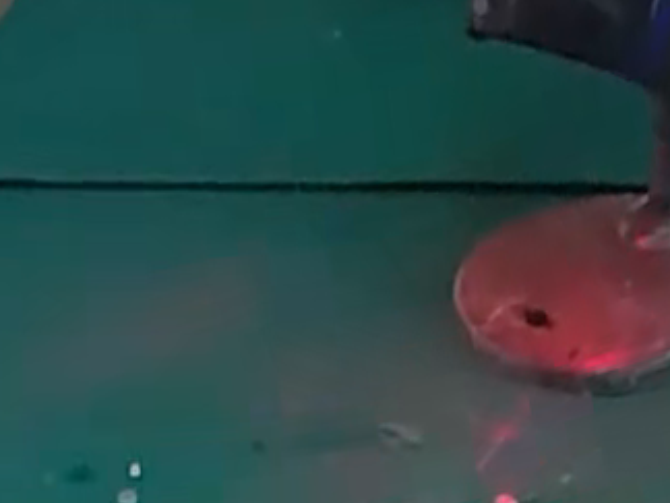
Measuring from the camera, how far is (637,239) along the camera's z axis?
0.541m

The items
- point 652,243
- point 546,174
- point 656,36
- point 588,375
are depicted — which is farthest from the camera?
point 546,174

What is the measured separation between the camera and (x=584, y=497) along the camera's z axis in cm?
43.5

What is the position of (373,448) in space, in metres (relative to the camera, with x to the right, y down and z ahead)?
(0.014, 0.069, 0.462)

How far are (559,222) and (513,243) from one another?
0.98 inches

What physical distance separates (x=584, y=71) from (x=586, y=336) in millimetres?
129

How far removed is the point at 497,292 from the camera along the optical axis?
52.3 cm

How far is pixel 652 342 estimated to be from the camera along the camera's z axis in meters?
0.487

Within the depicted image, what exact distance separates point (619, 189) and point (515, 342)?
13.3cm

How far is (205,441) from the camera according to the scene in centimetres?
46.5

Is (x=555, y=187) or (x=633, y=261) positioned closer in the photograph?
(x=633, y=261)

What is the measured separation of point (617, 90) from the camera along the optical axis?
41.5cm

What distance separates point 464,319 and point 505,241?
5.5 cm

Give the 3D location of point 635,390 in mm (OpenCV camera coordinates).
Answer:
(112, 52, 483)

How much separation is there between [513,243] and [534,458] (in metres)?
0.133

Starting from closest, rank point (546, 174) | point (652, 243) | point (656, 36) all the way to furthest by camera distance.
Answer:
point (656, 36), point (652, 243), point (546, 174)

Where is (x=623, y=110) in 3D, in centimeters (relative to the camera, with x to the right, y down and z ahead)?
(9.9, -4.8, 44.0)

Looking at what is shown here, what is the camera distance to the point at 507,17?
1.360 ft

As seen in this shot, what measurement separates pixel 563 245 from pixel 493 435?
0.112 m

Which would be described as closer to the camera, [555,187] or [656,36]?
[656,36]

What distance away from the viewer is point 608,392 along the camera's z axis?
0.485 meters

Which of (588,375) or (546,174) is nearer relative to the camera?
(588,375)

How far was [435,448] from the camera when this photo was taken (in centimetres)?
46.7
